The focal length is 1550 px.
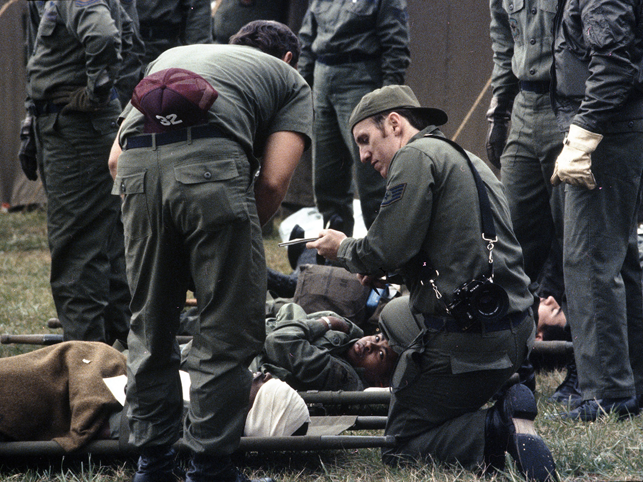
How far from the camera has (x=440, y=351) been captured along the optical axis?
5722 mm

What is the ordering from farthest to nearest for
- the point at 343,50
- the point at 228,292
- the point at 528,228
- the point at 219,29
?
the point at 219,29
the point at 343,50
the point at 528,228
the point at 228,292

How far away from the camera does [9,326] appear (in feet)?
32.9

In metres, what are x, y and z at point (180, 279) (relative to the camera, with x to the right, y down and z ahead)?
(-0.47, 0.13, 5.18)

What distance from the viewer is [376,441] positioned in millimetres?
5703

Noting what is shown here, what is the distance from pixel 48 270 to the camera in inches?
527

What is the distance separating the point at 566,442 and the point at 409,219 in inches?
43.0

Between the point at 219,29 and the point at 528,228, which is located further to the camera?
the point at 219,29

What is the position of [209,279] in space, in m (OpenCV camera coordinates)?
(-0.36, 0.12, 4.93)

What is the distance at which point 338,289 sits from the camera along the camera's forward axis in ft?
28.3

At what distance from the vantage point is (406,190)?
5550 millimetres

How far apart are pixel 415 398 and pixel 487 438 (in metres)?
0.37

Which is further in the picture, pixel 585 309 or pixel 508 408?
pixel 585 309

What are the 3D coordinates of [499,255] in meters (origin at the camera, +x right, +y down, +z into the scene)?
(0.66, 0.05, 5.74)

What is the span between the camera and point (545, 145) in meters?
7.36

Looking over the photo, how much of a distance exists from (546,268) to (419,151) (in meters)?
3.90

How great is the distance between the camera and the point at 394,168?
5.66 meters

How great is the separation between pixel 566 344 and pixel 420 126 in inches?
82.3

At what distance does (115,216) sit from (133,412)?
12.2 feet

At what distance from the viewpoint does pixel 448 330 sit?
5.70 m

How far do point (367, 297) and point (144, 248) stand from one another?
3.93 metres

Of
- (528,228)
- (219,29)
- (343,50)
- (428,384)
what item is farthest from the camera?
(219,29)
